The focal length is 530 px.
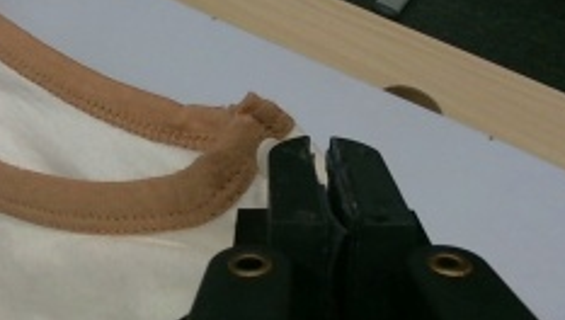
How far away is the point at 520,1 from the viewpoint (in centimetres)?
147.3

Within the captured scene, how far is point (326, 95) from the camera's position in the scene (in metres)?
0.331

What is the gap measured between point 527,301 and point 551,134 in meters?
0.146

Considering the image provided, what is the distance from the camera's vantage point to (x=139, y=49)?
1.121ft

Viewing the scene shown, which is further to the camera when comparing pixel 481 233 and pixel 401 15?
pixel 401 15

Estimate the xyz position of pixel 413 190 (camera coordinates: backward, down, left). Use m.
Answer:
(-0.295, 0.017, -0.073)

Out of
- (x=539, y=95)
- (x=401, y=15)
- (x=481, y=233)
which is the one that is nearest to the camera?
(x=481, y=233)

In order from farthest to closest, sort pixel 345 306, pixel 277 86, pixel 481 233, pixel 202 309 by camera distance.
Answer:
pixel 277 86 → pixel 481 233 → pixel 345 306 → pixel 202 309

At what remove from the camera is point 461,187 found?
299mm

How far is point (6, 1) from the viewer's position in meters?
0.358

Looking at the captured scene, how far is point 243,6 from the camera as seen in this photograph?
41.1 cm

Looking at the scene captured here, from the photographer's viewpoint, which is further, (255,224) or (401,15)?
(401,15)

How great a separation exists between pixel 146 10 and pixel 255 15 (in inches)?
3.36

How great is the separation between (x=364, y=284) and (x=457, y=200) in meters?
0.229

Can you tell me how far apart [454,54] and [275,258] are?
0.365 meters

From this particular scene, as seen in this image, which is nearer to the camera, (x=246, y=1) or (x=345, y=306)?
(x=345, y=306)

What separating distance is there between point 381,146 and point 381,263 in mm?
236

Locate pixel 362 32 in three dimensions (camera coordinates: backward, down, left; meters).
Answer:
(-0.406, -0.098, -0.062)

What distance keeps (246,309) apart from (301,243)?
19 millimetres

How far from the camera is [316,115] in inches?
12.64

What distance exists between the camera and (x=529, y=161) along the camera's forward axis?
0.312 m

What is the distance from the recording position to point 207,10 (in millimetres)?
403

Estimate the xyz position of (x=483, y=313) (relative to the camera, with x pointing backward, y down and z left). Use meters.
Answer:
(-0.063, 0.018, -0.024)
